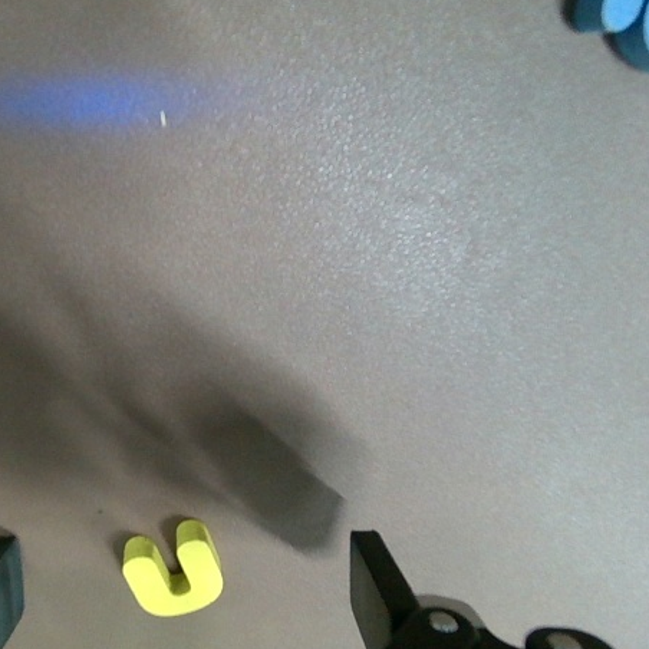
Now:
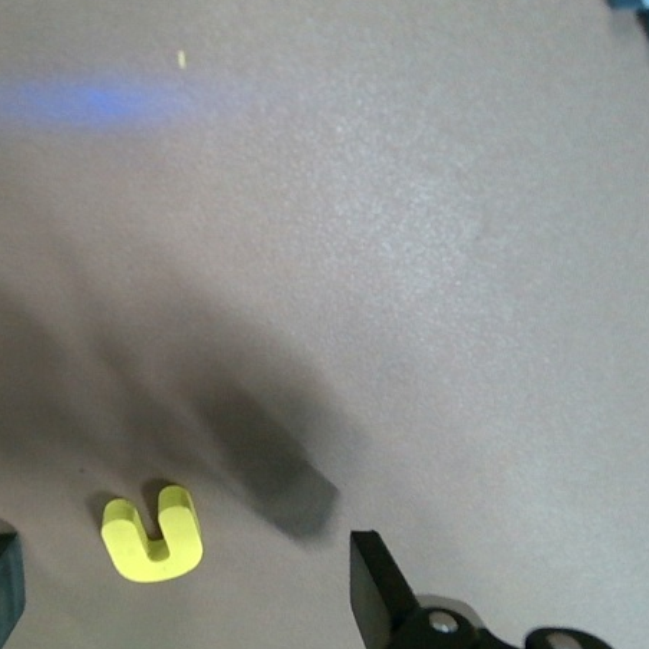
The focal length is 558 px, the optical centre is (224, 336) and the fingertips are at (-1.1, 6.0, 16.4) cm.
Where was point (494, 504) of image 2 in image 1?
[511, 516]
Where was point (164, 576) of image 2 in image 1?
[187, 609]
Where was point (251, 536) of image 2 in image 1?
[268, 560]
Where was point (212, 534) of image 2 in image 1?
[230, 564]
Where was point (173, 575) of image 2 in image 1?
[195, 607]
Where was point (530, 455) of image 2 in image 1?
[543, 466]
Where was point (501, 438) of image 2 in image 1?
[512, 451]
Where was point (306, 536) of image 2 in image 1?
[316, 550]
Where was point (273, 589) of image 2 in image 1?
[294, 612]
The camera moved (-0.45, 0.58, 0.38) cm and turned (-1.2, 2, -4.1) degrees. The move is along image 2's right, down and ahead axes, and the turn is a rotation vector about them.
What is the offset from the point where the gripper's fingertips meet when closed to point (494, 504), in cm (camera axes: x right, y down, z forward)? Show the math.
In image 1: (511, 516)
Lens distortion: small
Corrected for the turn = (511, 516) rotated by (1.2, -2, 4.1) degrees = (472, 519)
Parallax in x = 472 − 494 = -22 px
Pixels from centre = 472 − 224 = 248 px
Depth = (focal length × move right − pixels from centre × move ahead) / parallax = (558 × (-0.45) − 248 × 0.38) / (-22) = (-251.1 − 94.24) / (-22) = -345.34 / (-22) = 15.7 cm
Right of the camera = (x − centre x) × depth / focal length = (494 − 224) × 15.7 / 558 = 7.6 cm
Down from the camera = (y − centre y) × depth / focal length = (504 − 336) × 15.7 / 558 = 4.7 cm
Offset = (right, down, depth) − fingertips = (7.6, 4.7, 15.7) − (-1.1, 6.0, 16.4) = (8.7, -1.3, -0.7) cm
If I closed now, would that point be between the fingertips? no
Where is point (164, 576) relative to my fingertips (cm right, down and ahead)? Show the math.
In image 1: (187, 609)
Lens distortion: small
Corrected for the turn = (187, 609) rotated by (1.2, -2, 4.1) degrees = (149, 592)
Parallax in y = 592 − 576 = 16 px
Pixels from centre = 592 − 336 = 256 px
Depth = (focal length × move down − pixels from centre × move ahead) / parallax = (558 × 0.58 − 256 × 0.38) / 16 = (323.64 − 97.28) / 16 = 226.36 / 16 = 14.1 cm
Right of the camera = (x − centre x) × depth / focal length = (164 − 224) × 14.1 / 558 = -1.5 cm
Down from the camera = (y − centre y) × depth / focal length = (576 − 336) × 14.1 / 558 = 6.1 cm
Offset = (right, down, depth) − fingertips = (-1.5, 6.1, 14.1) − (-1.1, 6.0, 16.4) = (-0.4, 0.1, -2.3) cm
If I closed now, would that point be between the fingertips? yes
